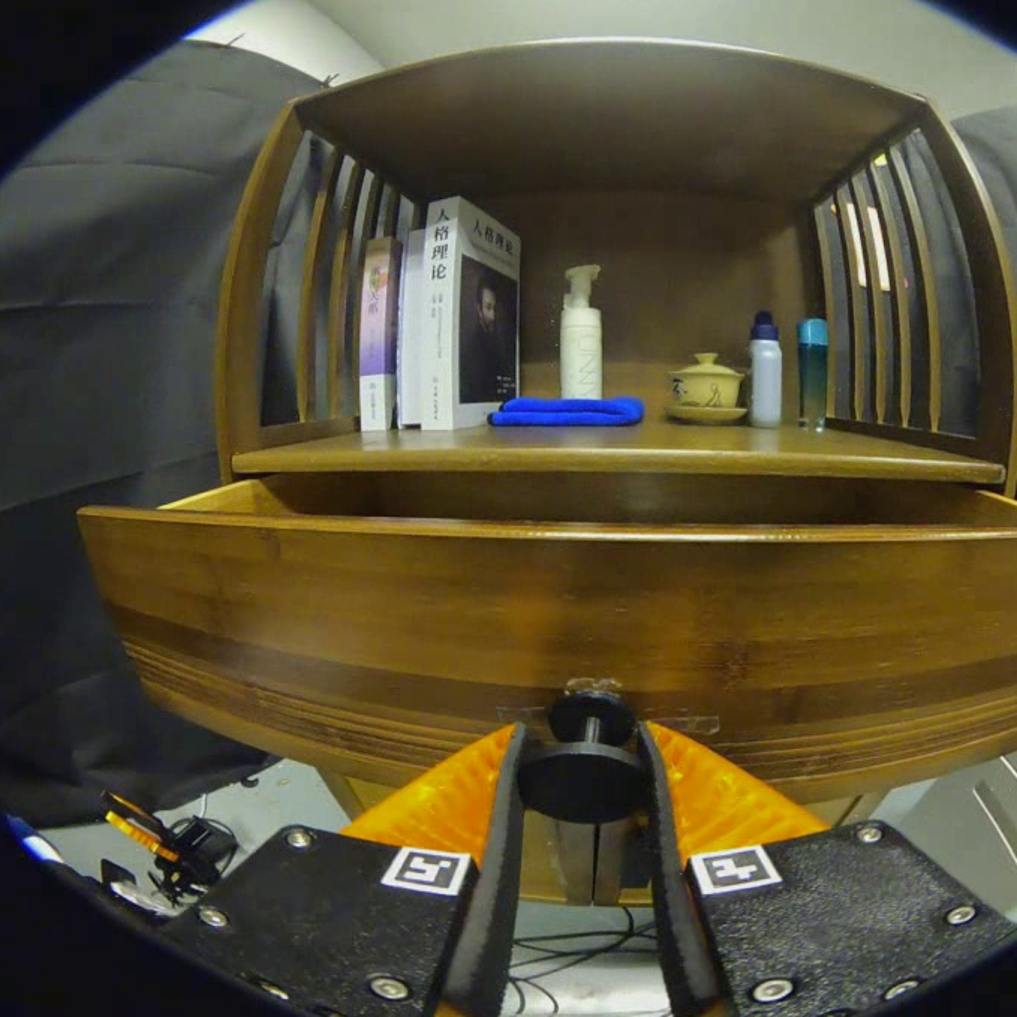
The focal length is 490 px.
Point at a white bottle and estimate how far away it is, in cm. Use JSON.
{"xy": [577, 318], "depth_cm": 46.8}
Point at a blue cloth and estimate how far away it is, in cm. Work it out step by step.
Position in the image: (524, 411)
Endpoints: (491, 412), (643, 410)
Apparent size = √((643 − 491)² + (412 − 410)²) = 152 px
Physical size ≈ 14.5 cm
Distance from the camera = focal length × physical size ÷ apparent size = 490 × 14.5 ÷ 152 = 46.7 cm
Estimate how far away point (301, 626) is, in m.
0.14
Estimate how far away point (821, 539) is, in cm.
12.0
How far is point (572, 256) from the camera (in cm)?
53.7
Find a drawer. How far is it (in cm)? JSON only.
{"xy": [863, 625], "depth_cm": 12.6}
